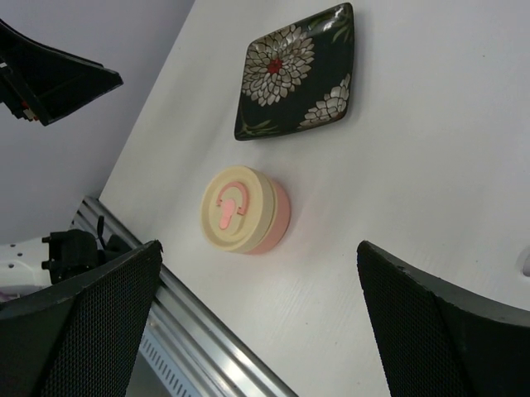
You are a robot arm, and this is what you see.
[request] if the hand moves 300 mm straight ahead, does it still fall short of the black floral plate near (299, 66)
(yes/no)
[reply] Yes
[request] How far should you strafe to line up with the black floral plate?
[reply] 58 mm right
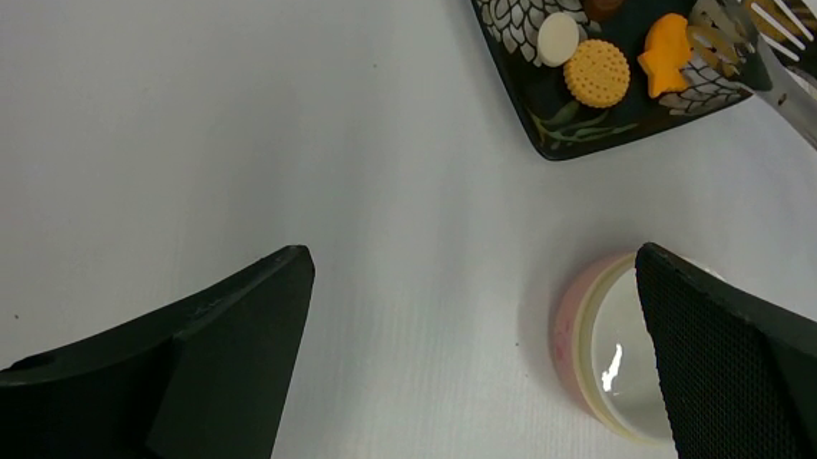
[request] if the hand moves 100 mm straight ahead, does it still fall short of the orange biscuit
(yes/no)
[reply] Yes
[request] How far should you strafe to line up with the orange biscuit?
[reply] 85 mm right
